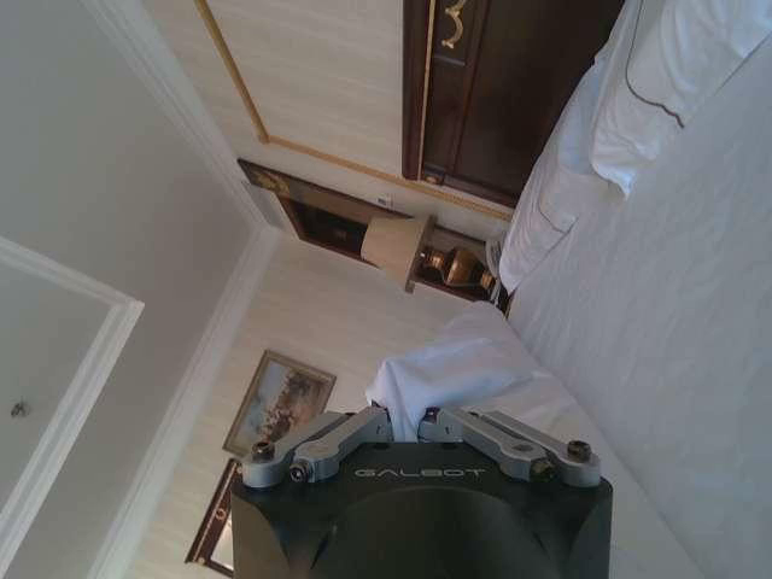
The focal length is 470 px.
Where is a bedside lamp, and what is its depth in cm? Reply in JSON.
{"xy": [395, 246], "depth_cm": 238.8}
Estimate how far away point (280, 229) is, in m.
3.861
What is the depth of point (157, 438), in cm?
348.7
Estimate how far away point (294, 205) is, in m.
3.232
